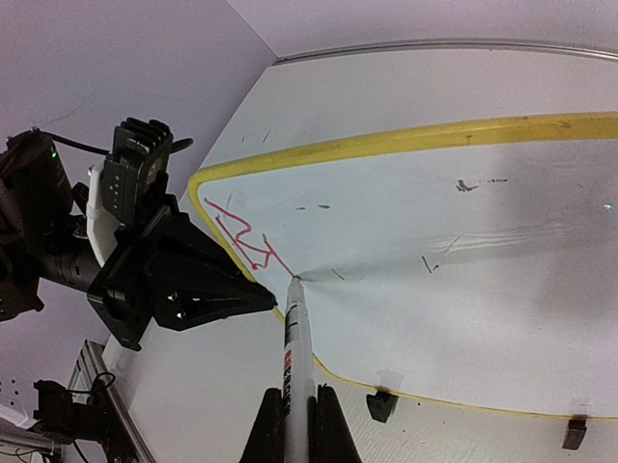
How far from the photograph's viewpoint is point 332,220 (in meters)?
0.127

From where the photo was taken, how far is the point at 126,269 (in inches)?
6.99

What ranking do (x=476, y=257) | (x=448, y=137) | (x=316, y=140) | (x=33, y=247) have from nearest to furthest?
(x=448, y=137)
(x=476, y=257)
(x=33, y=247)
(x=316, y=140)

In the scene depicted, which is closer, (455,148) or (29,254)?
(455,148)

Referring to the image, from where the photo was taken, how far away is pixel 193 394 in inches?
14.91

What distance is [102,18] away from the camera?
429 millimetres

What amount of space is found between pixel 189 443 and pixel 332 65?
61.8cm

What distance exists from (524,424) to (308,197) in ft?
0.765

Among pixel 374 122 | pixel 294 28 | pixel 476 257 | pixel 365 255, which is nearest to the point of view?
pixel 476 257

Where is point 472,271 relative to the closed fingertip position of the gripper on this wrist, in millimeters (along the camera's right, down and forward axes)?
(59, -37, 15)

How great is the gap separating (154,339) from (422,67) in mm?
575

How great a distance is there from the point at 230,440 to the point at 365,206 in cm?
33.4

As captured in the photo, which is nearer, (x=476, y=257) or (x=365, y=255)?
(x=476, y=257)

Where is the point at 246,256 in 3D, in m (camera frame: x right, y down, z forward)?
(-0.031, 0.014, 0.183)

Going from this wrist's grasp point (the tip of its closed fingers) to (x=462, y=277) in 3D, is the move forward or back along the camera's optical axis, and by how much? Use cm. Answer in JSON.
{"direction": "forward", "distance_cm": 2.0}

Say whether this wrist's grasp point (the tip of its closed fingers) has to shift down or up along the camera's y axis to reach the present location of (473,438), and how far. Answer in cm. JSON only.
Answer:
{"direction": "down", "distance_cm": 10.8}

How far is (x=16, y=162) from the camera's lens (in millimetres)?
157

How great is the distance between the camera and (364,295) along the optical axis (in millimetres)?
154

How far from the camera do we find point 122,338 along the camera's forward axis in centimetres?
19.1

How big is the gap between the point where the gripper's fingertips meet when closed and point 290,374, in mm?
11

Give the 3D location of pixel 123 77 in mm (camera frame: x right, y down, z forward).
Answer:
(-322, -276, 495)

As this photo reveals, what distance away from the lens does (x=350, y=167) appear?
10.4 cm

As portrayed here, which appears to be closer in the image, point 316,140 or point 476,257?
point 476,257

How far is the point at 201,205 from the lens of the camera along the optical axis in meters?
0.168

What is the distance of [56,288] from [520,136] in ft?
2.257

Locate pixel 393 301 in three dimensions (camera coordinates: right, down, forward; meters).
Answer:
(0.042, 0.032, 0.146)

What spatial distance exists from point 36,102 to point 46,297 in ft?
1.159
